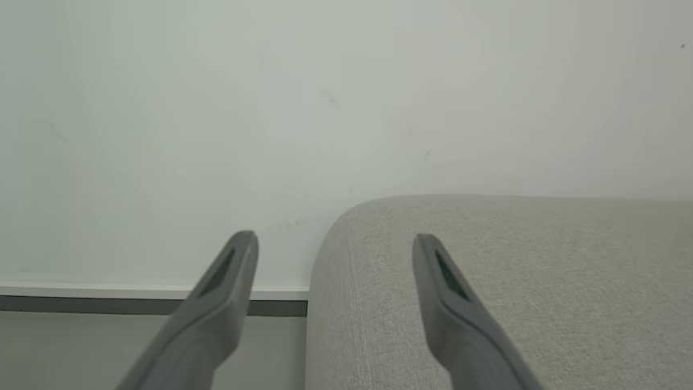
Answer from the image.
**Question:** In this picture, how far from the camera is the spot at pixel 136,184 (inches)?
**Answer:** It's 25.6 in away.

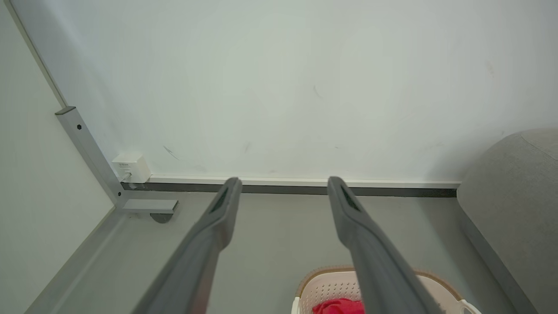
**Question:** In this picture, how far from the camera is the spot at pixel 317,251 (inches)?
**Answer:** It's 23.9 in away.

